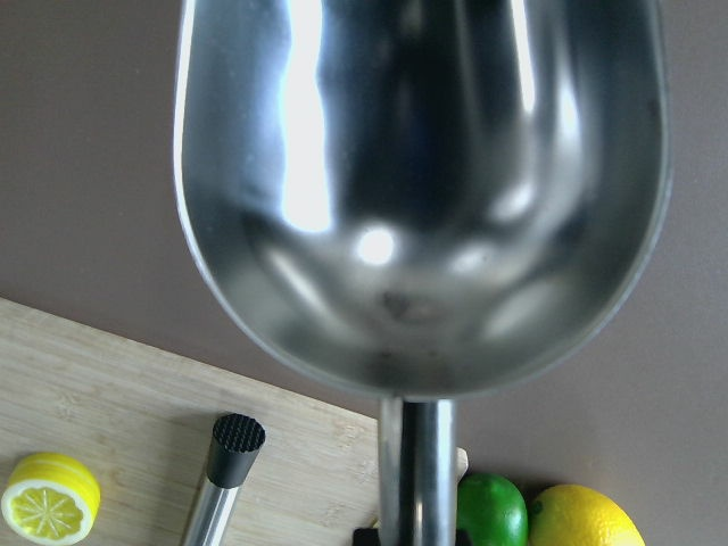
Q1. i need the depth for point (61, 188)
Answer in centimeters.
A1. 29.9 cm from the camera.

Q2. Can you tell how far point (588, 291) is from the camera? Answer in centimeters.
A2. Close to 12.9 cm.

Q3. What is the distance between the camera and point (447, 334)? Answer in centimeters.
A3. It's roughly 12.1 cm from the lens.

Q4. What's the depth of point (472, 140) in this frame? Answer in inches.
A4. About 4.8 in from the camera.

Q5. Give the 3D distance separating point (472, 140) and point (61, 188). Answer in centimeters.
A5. Estimated: 26.5 cm.

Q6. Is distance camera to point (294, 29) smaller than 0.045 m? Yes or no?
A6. no

